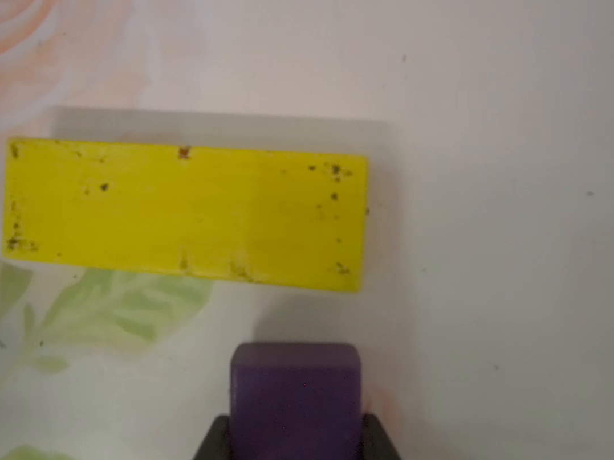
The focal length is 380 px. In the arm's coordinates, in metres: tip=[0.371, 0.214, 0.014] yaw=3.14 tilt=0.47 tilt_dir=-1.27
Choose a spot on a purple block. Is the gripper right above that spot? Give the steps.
Purple block: at (295, 421)
Where the gripper would land: (296, 427)
Offset right in the image ≈ 0.001 m
Offset up in the image ≈ 0.007 m
Image right, in the arm's axes = (cos(yaw), sin(yaw)) = (cos(3.14), sin(3.14)) = (-1.000, 0.002)
Image up, in the arm's axes = (-sin(yaw), cos(yaw)) = (-0.002, -1.000)
Move = offset right * image right + offset up * image up = 0.001 * (-1.000, 0.002) + 0.007 * (-0.002, -1.000) = (-0.001, -0.007) m
Goal = tip + move = (0.371, 0.214) + (-0.001, -0.007) = (0.370, 0.207) m
Length of the move = sqrt((-0.001)^2 + (-0.007)^2) = 0.007 m
Lined up (within 0.02 m)? 0.007 < 0.02, so yes
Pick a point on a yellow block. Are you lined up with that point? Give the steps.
Yellow block: at (184, 215)
Where the gripper would land: (296, 427)
Offset right in the image ≈ -0.025 m
Offset up in the image ≈ 0.049 m
Image right, in the arm's axes = (cos(yaw), sin(yaw)) = (cos(3.14), sin(3.14)) = (-1.000, 0.002)
Image up, in the arm's axes = (-sin(yaw), cos(yaw)) = (-0.002, -1.000)
Move = offset right * image right + offset up * image up = -0.025 * (-1.000, 0.002) + 0.049 * (-0.002, -1.000) = (0.025, -0.049) m
Goal = tip + move = (0.371, 0.214) + (0.025, -0.049) = (0.396, 0.165) m
Length of the move = sqrt(0.025^2 + (-0.049)^2) = 0.055 m
Lined up (within 0.02 m)? 0.055 >= 0.02, so no
